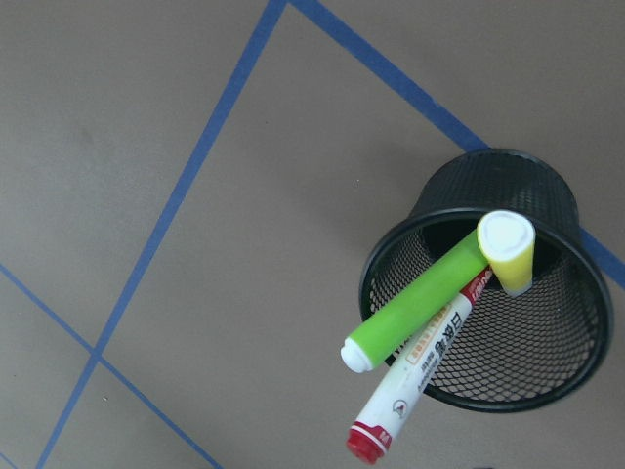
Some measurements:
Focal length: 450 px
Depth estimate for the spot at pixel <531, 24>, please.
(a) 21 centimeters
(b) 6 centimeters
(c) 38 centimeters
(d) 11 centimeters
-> a
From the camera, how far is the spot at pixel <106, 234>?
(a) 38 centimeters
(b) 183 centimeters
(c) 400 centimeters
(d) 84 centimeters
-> a
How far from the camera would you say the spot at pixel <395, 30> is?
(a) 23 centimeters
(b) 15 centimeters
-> a
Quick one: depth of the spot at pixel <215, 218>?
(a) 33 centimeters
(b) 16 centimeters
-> a
